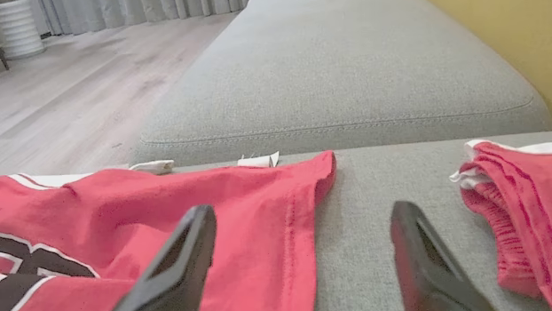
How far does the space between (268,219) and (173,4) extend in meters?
3.637

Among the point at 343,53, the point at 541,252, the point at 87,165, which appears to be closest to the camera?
the point at 541,252

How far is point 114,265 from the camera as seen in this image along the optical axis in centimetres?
23.9

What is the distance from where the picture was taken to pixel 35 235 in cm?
25.7

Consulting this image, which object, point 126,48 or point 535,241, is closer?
point 535,241

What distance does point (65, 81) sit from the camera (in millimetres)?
2326

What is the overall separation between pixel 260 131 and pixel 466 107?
0.828ft

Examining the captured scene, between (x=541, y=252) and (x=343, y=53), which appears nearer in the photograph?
(x=541, y=252)

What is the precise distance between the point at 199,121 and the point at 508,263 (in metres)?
0.447

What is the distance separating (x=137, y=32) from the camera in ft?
10.817

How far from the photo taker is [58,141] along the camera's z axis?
1561 mm

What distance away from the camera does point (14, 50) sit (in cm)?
301.2

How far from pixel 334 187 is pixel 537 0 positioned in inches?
19.30

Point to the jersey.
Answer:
[39,271]

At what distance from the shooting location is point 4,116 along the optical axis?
6.351 feet

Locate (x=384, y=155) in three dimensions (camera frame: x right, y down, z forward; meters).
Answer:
(0.091, 0.001, 0.362)

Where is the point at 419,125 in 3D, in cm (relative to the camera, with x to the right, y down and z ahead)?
(17.1, -3.5, 51.9)

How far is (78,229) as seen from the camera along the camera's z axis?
0.266 m
